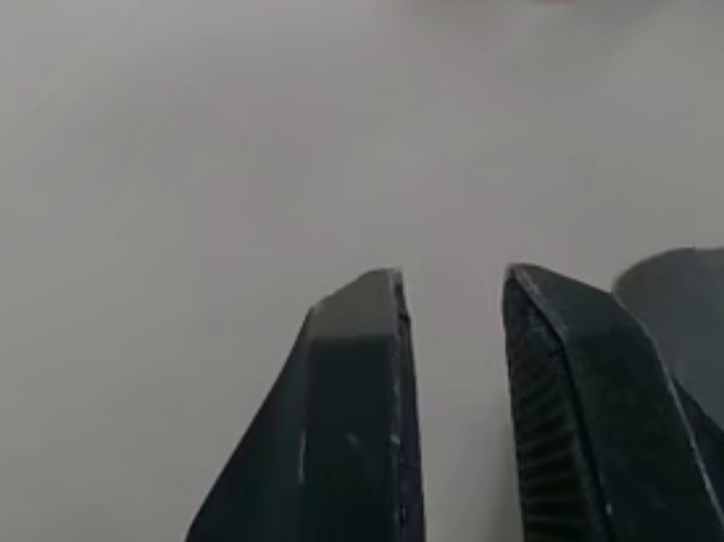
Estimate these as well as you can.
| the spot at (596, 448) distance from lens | 69 millimeters |
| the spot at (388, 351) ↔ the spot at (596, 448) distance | 16 millimeters |
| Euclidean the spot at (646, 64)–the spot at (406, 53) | 62 millimeters |
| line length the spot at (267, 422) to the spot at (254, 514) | 8 millimeters |
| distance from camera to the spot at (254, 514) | 66 millimeters |
